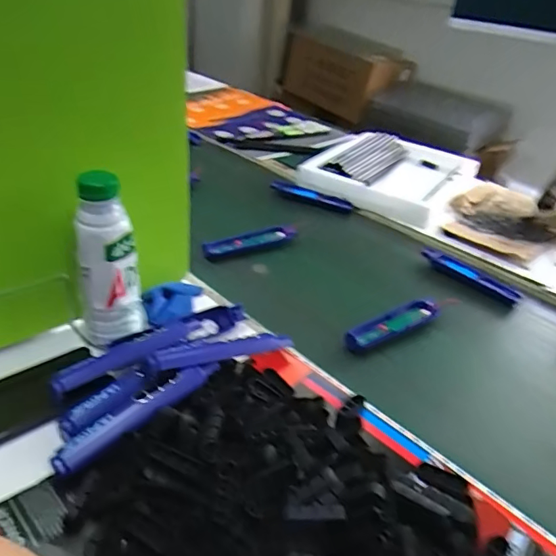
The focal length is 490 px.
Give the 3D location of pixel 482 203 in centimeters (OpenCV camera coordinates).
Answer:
(44.7, -16.3, 106.5)

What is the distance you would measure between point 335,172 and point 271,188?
0.152 meters

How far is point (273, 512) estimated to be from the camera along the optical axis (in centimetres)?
36.1

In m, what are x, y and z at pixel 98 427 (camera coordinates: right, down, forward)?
(-0.160, 0.134, 0.435)

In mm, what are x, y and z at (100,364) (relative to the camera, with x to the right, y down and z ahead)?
(-183, 89, 501)

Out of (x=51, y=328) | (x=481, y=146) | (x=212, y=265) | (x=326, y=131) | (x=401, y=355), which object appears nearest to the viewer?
(x=51, y=328)

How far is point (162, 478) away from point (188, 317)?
0.750 feet

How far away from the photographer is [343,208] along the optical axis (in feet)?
3.233

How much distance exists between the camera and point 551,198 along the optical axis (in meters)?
0.952

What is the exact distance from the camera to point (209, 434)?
42.4 centimetres

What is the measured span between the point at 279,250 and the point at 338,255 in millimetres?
100

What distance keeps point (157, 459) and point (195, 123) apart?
3.756 ft

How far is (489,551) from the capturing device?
1.262 ft

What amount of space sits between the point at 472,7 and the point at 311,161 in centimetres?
56.2

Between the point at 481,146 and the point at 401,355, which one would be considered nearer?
the point at 401,355

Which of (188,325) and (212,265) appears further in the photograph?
(212,265)

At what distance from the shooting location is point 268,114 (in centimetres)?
149.3

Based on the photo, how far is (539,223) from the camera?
98.8 centimetres

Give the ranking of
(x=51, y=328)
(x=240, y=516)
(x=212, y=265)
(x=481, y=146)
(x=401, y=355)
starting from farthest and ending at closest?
(x=481, y=146) → (x=212, y=265) → (x=401, y=355) → (x=51, y=328) → (x=240, y=516)

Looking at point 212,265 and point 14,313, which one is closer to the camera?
point 14,313

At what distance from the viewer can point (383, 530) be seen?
0.370 meters

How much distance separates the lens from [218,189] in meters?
0.981

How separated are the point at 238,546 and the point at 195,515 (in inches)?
1.59
